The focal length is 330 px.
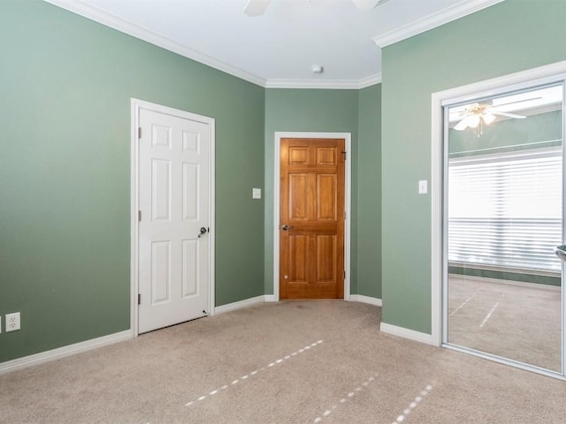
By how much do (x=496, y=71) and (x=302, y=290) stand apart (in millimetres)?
3015

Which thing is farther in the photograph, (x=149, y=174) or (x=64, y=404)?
(x=149, y=174)

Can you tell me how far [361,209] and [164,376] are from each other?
2.91m

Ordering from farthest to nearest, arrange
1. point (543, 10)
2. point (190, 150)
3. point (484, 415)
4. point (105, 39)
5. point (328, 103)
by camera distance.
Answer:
point (328, 103) > point (190, 150) > point (105, 39) > point (543, 10) > point (484, 415)

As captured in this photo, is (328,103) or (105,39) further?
(328,103)

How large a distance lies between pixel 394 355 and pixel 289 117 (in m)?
2.97

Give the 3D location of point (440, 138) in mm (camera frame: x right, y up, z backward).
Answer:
(1310, 613, -2767)

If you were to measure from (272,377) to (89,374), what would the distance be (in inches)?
49.0

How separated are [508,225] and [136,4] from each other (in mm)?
3351

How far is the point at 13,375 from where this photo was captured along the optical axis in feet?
7.38

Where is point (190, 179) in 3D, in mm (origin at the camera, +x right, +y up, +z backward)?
(-951, 338, -3428)

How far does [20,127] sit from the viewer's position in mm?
2356

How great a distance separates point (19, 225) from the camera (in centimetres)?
235

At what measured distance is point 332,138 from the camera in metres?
4.24

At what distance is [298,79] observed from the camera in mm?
4155

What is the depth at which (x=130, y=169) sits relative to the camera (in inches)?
116

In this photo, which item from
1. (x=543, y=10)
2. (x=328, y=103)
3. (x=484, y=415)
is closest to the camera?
(x=484, y=415)

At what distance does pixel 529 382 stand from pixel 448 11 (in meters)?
2.76

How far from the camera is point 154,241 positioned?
3137 millimetres

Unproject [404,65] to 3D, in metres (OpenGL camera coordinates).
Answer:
(1.09, 1.32, -2.99)

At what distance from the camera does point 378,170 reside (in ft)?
13.3

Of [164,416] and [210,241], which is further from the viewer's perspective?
[210,241]

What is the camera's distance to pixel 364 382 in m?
2.14
